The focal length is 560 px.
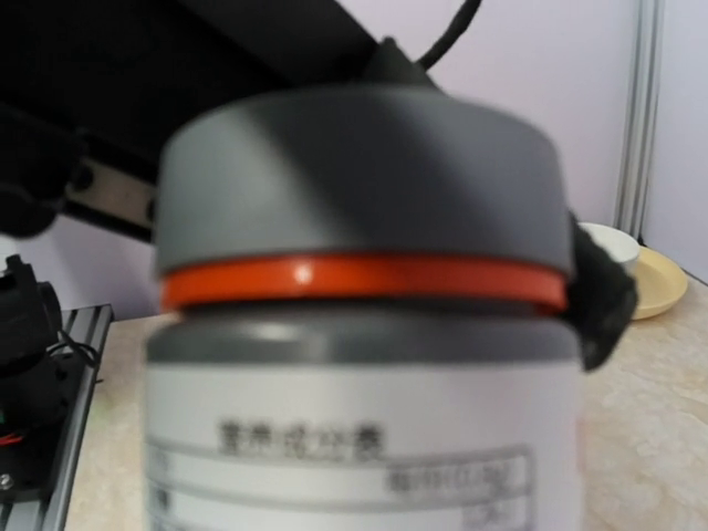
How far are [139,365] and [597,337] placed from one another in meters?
0.53

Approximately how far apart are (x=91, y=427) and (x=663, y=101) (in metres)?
0.80

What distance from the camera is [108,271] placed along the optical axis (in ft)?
2.13

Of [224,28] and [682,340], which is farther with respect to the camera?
[682,340]

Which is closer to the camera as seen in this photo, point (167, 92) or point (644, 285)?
point (167, 92)

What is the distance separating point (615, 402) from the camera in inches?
17.80

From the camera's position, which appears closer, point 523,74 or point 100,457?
point 100,457

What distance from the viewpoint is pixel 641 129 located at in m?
0.74

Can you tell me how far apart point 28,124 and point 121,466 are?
395 mm

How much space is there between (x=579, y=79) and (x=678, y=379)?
0.43 m

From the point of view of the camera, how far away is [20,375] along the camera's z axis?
1.365 ft

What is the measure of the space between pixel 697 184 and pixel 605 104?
0.17 m

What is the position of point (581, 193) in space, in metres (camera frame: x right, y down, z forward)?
(0.339, -0.106, 0.782)

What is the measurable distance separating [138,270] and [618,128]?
684 millimetres

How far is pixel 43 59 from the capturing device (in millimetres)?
83

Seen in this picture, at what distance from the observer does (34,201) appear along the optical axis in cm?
8.8

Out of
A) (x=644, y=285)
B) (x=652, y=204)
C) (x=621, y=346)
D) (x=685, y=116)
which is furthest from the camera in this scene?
(x=652, y=204)

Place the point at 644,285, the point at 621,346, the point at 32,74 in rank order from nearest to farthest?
the point at 32,74, the point at 621,346, the point at 644,285

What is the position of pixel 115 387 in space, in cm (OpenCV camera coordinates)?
(-22.1, 11.6, 50.6)

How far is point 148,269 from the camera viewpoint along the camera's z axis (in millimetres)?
662

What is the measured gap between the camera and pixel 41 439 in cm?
42.0

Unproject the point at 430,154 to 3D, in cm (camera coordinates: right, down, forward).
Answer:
(0.7, -0.9, 4.6)

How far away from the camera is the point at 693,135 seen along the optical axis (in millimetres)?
666
